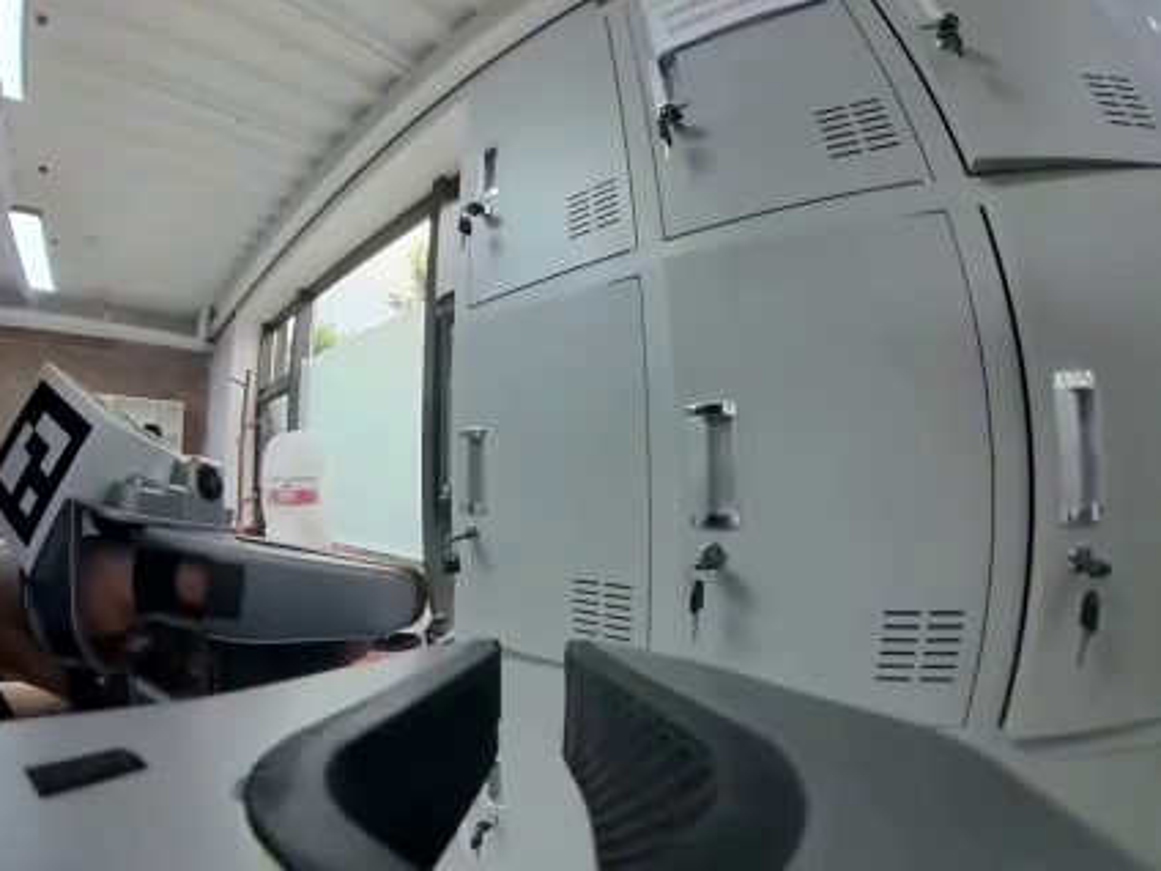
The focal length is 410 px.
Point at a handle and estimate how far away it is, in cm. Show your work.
Location: (713, 466)
Opposite edges: (710, 404), (714, 527)
Size in the image = √((714 − 710)² + (527 − 404)²) = 123 px
True size ≈ 10.7 cm
Distance from the camera = focal length × true size / size in the image = 410 × 10.7 / 123 = 35.7 cm
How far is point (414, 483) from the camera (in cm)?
192.6
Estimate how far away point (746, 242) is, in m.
0.334
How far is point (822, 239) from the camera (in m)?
0.290
